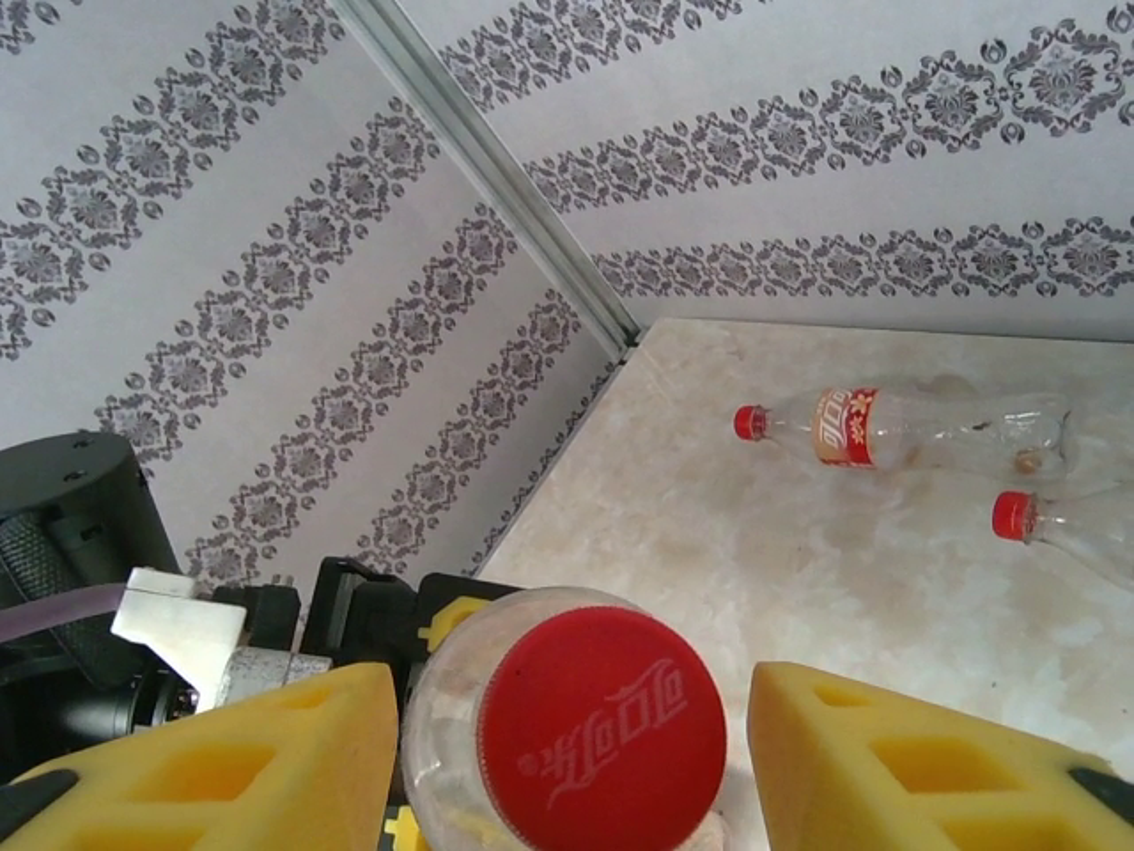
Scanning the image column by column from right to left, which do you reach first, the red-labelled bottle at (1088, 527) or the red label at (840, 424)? the red-labelled bottle
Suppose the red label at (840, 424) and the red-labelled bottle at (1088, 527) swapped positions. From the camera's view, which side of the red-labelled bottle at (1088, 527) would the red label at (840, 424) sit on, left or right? right
